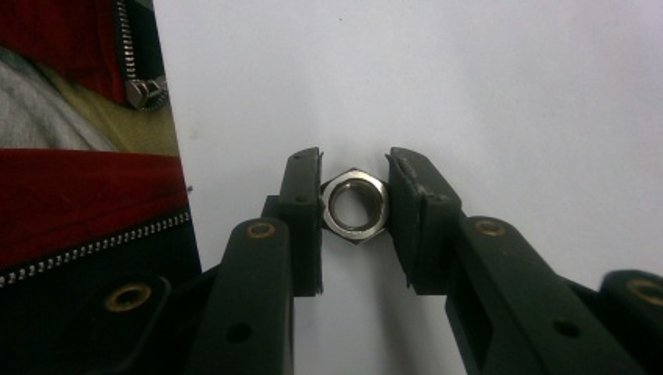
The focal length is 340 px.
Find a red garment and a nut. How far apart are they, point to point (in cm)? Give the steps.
Red garment: at (77, 194), depth ≈ 12.3 cm
Nut: at (355, 180), depth ≈ 9.2 cm
Gap in the image plane ≈ 9.9 cm
Depth gap = 12.3 - 9.2 = 3.1 cm
Total distance = √(gap in the image plane² + depth gap²) = √(9.9² + 3.1²) = 10.4 cm
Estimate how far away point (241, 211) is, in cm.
11.4
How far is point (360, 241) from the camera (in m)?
0.09
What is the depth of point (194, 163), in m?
0.12
